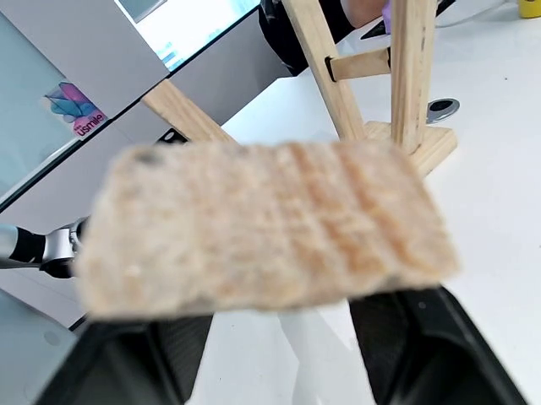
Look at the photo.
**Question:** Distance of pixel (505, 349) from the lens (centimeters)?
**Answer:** Close to 17.0 cm.

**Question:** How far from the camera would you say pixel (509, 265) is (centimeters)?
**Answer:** The depth is 20.1 cm.

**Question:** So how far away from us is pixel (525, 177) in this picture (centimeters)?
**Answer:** The depth is 23.7 cm.

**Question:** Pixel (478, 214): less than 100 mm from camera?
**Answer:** Nope

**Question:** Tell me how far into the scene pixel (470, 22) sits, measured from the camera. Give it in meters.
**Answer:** It's 0.506 m away.

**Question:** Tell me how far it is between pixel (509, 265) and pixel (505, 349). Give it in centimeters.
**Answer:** It comes to 6.6 cm.

